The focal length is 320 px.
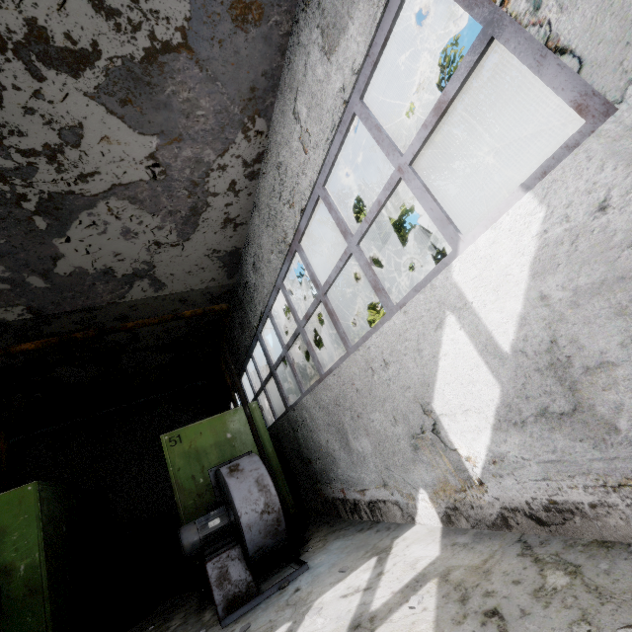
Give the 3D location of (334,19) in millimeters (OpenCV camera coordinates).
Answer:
(223, -3626, 3861)

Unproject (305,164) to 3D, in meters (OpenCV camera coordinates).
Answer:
(-0.17, -2.44, 5.09)

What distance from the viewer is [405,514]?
4.83 metres

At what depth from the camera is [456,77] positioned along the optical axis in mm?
2801

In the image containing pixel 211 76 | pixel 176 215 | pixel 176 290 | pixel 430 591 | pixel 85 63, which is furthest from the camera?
pixel 176 290

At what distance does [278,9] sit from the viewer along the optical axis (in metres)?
4.37

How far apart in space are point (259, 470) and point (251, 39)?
6.63m

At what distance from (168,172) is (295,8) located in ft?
10.6

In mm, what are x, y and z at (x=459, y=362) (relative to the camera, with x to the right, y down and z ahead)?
(1537, 502, 3381)

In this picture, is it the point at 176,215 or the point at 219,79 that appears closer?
the point at 219,79

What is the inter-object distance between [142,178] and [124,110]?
1.20 metres

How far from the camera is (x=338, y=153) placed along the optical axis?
446cm

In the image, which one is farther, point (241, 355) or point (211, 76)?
point (241, 355)

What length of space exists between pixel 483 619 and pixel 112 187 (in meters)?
7.38

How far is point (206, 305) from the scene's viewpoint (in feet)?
34.1

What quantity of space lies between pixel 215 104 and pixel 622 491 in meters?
6.73

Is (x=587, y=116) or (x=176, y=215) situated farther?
(x=176, y=215)

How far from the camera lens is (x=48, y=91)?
4.12 metres

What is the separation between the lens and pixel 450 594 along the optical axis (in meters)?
2.78

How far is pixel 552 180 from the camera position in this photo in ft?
7.65

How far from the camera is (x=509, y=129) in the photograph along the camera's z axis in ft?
22.2

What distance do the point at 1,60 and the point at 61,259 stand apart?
11.9 feet

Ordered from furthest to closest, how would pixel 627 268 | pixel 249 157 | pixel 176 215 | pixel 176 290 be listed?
1. pixel 176 290
2. pixel 176 215
3. pixel 249 157
4. pixel 627 268
